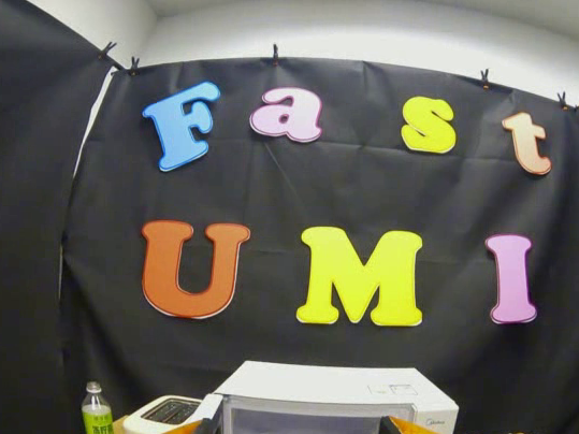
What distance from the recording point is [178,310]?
2.714ft

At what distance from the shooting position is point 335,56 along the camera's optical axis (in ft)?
3.630

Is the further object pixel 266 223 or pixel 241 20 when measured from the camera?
pixel 241 20

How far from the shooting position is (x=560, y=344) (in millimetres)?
711

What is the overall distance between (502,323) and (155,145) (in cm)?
117.2

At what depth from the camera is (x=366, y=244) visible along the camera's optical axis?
0.892m

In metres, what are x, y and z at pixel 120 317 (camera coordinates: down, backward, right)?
(0.292, -0.819, -0.466)

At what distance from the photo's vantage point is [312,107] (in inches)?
40.38

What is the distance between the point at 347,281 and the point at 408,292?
0.543 ft

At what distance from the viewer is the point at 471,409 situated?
689 mm

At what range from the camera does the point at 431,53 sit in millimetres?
1099

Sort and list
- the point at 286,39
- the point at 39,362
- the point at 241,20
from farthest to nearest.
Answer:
the point at 241,20 > the point at 286,39 > the point at 39,362

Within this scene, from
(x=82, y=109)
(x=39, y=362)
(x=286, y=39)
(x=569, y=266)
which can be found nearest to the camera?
(x=39, y=362)

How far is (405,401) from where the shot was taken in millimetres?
433

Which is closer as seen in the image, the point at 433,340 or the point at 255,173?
the point at 433,340

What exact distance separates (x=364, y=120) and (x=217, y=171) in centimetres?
47.0

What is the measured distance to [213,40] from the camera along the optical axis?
1.330 meters

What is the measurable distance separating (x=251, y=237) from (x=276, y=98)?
0.519m

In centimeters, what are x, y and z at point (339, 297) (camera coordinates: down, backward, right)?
(23.0, -84.6, 12.9)

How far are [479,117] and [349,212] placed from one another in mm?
621

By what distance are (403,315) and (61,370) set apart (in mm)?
973

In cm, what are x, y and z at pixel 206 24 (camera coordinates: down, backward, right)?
(-113.8, -146.0, -42.4)
